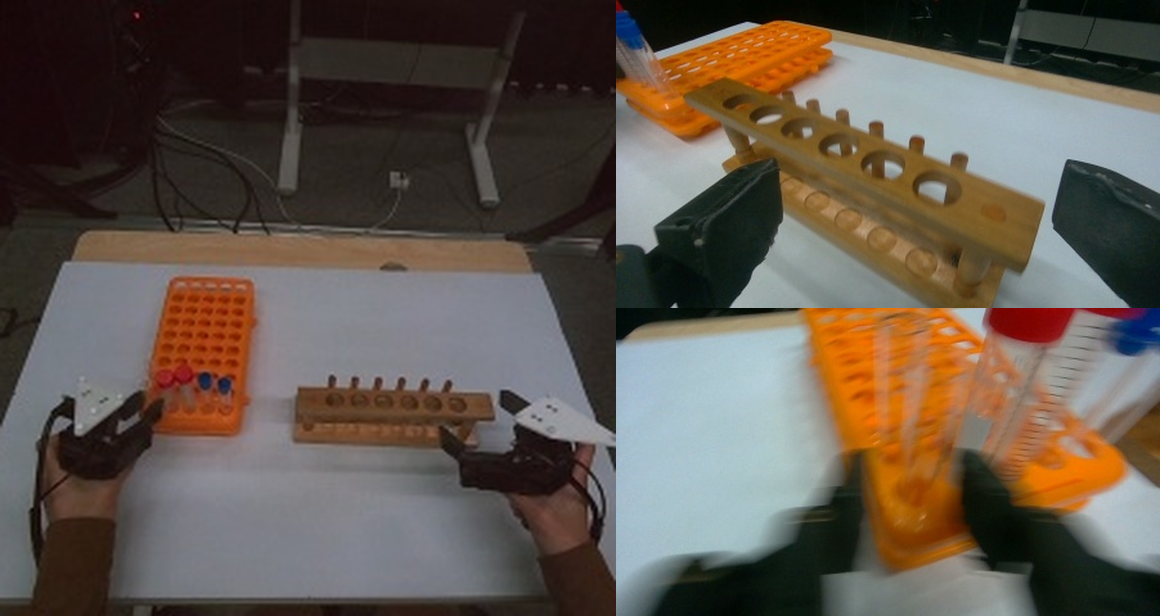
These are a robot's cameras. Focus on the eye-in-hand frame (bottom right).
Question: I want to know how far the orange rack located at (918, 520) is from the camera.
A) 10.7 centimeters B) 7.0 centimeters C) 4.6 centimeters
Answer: A

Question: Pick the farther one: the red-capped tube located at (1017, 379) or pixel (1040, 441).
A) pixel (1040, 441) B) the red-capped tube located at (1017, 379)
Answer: A

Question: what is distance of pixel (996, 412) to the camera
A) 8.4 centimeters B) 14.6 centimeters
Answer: A

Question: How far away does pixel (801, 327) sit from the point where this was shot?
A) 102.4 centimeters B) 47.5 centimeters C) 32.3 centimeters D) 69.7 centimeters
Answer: C

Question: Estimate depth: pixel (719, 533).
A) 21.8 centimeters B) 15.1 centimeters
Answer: B

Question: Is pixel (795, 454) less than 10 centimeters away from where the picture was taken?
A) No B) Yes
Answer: A

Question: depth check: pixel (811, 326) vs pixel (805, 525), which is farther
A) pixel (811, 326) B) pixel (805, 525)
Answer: A

